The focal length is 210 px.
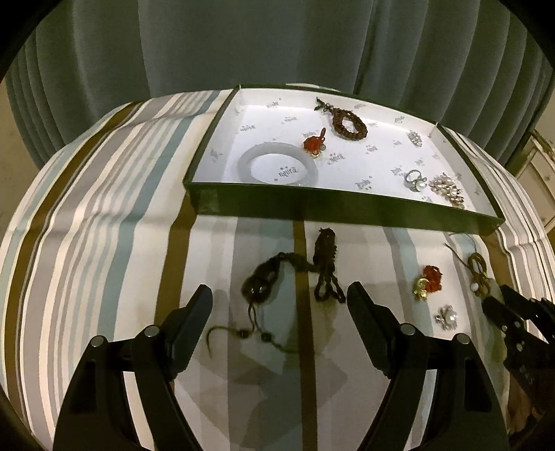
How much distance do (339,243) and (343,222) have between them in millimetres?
18

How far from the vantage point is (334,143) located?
0.220m

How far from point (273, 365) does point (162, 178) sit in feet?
0.596

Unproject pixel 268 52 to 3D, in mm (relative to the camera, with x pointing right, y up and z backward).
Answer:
(-34, 502, -437)

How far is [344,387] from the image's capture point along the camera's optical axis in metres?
0.094

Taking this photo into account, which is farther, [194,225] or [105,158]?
[105,158]

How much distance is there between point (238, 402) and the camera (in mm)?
87

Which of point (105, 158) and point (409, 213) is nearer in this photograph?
point (409, 213)

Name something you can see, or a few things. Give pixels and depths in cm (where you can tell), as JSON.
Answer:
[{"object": "brown bead bracelet", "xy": [349, 123]}, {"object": "pearl ring", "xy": [416, 180]}, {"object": "red charm", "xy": [314, 144], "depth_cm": 19.6}, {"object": "white bangle", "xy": [278, 168]}, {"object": "dark corded pendant necklace", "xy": [260, 288]}, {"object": "dark beaded strand", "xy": [324, 271]}]

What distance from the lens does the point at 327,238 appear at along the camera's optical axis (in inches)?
5.67

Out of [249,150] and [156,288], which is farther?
[249,150]

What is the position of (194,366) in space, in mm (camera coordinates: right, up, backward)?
(-49, -77, -96)

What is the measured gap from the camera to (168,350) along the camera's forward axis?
62 mm

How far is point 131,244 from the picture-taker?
13.4 cm

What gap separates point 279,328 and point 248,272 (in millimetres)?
40

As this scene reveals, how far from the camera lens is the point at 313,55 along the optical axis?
0.443 meters

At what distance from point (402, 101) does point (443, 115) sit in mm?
213

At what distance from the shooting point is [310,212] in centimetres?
14.8
